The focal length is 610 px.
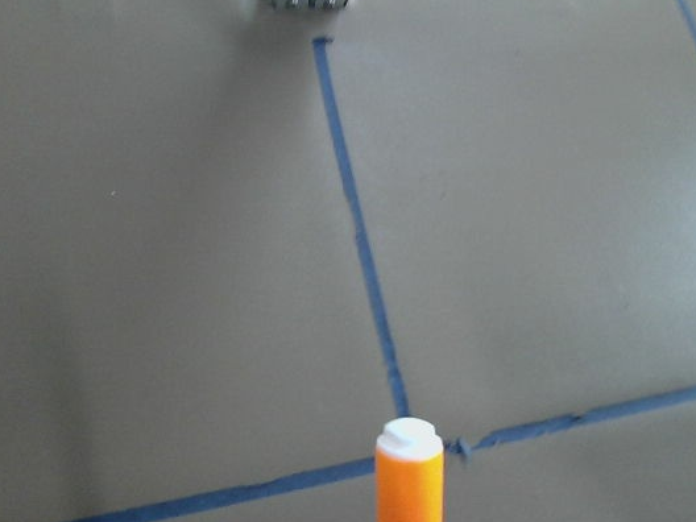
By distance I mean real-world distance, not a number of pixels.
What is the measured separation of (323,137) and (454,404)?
8.58 inches

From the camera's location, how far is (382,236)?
1.456 feet

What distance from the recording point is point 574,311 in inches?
17.54

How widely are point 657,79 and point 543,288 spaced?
0.817ft

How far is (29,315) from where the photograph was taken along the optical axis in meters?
0.383

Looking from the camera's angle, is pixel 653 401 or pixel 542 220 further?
pixel 542 220

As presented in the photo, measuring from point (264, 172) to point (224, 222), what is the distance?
4.9 cm

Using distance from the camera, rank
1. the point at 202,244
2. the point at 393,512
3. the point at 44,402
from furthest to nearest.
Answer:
1. the point at 202,244
2. the point at 44,402
3. the point at 393,512

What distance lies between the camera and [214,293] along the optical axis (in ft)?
1.335

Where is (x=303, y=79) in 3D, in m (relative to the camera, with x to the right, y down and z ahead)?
(-0.034, -0.141, 0.484)

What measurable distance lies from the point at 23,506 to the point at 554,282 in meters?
0.372

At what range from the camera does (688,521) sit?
39.9 cm

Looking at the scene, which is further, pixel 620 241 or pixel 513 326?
pixel 620 241

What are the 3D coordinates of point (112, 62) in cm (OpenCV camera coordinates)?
(-17.3, -14.6, 46.2)

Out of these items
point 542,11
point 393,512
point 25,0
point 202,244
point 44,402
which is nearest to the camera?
point 393,512

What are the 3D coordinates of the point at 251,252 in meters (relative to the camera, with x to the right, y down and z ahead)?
(-0.066, -0.006, 0.422)

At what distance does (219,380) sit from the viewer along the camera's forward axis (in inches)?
15.20

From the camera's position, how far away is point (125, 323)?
1.280 feet

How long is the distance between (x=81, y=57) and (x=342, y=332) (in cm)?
27.9

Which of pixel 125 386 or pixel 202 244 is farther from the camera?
pixel 202 244

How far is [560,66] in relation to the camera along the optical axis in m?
0.535

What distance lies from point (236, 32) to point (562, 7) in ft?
0.977

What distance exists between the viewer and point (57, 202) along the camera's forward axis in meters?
0.414
